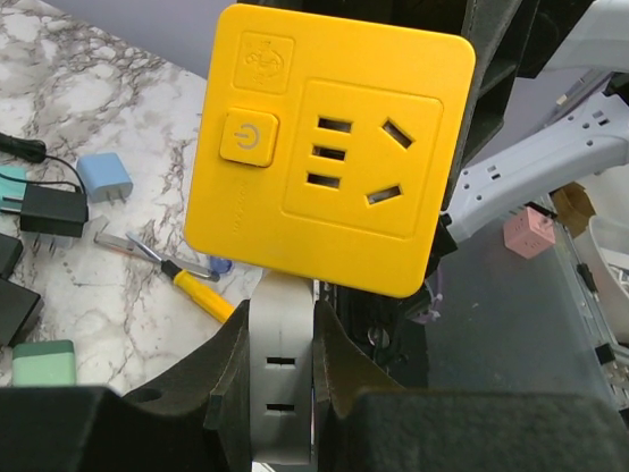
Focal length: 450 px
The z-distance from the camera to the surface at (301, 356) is 95 mm.
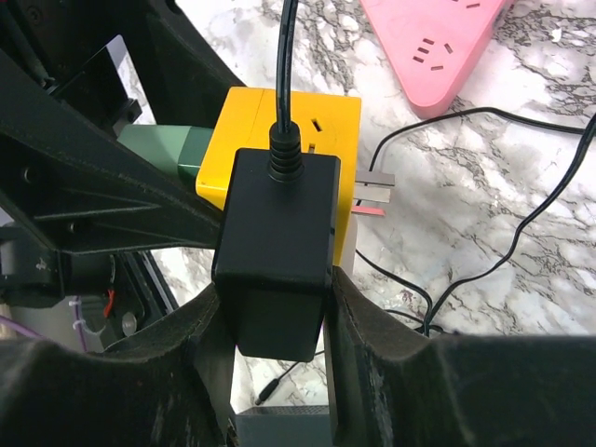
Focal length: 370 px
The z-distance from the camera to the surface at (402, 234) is 275 mm.
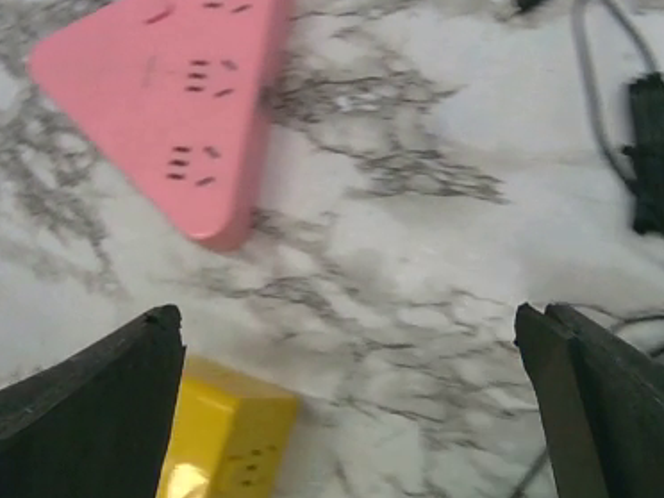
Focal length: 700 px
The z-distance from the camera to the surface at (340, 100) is 336 mm.
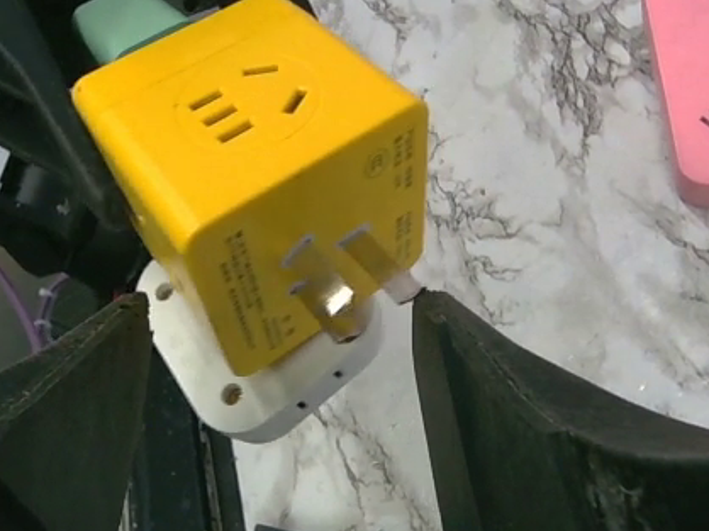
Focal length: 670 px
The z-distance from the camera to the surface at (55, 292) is 617 mm.
